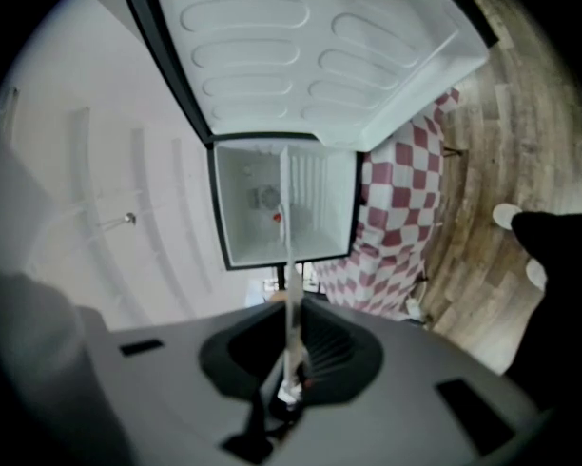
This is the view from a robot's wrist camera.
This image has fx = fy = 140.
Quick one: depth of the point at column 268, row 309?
About 3.5 in
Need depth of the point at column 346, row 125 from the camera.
About 10.8 in
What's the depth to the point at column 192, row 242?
About 132.3 in
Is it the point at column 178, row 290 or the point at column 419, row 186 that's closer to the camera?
The point at column 419, row 186
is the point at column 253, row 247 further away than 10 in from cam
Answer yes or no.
Yes
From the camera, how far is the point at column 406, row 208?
About 14.9 in
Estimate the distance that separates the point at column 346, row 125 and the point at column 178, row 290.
About 164.5 in
